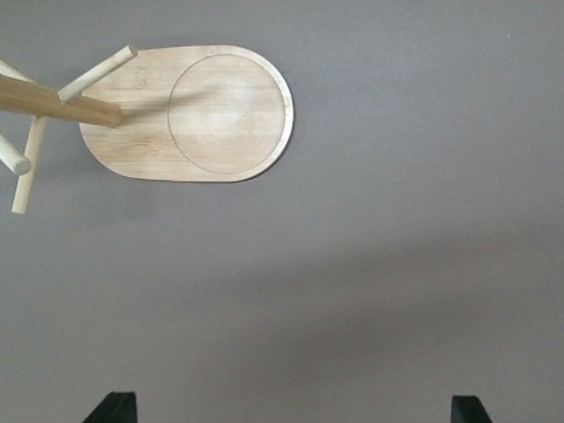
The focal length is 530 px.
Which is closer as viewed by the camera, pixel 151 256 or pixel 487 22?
pixel 487 22

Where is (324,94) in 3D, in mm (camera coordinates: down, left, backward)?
(-119, -44, -537)

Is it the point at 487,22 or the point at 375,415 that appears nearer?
the point at 487,22

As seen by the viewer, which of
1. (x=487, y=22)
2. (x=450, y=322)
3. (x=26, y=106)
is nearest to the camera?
(x=26, y=106)

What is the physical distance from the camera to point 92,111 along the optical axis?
49.4 centimetres

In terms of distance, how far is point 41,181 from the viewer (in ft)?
1.908

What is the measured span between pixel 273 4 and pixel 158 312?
1.120 ft

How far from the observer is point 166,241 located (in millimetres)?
572

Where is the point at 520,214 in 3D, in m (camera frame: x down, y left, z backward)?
(0.004, -0.245, -0.525)

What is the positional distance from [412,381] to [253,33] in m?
0.397

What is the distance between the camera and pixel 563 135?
51.2cm

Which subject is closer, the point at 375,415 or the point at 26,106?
the point at 26,106

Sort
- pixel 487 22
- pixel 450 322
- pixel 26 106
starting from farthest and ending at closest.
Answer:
pixel 450 322 → pixel 487 22 → pixel 26 106

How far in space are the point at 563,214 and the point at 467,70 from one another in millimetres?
177

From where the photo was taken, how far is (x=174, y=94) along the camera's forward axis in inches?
21.52

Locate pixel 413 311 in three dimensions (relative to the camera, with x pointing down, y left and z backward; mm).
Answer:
(104, -138, -548)

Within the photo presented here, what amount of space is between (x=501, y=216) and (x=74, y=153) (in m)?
0.448

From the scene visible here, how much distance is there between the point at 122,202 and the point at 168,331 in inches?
5.71

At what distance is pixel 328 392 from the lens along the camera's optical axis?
1.861ft

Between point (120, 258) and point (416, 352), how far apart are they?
32.8cm

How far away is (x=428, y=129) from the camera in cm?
52.8

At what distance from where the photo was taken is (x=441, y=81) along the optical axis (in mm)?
522

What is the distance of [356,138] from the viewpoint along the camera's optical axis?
1.763ft
